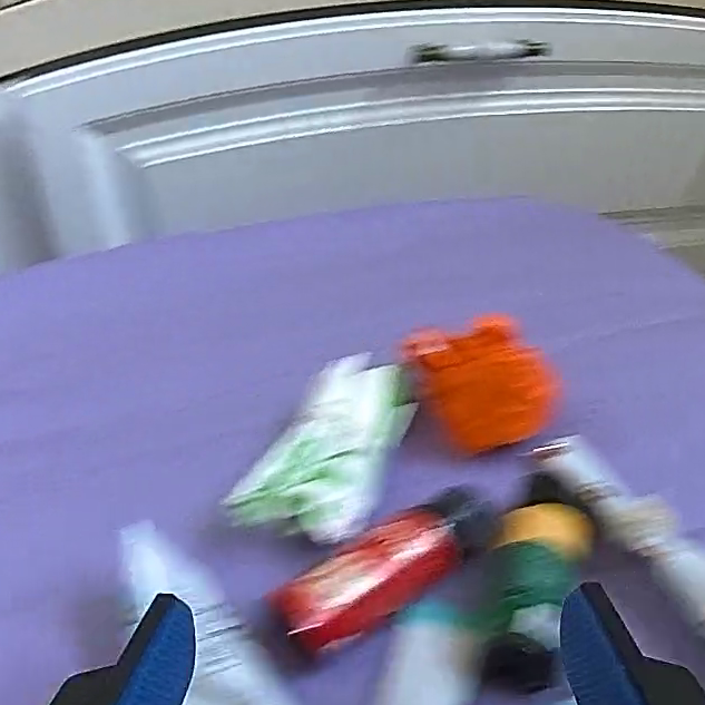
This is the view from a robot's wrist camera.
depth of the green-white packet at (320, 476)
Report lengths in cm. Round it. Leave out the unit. 20
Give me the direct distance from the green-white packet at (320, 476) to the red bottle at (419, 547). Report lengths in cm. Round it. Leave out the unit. 4
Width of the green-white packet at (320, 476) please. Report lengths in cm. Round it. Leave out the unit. 4
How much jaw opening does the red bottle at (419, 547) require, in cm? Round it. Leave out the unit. 2
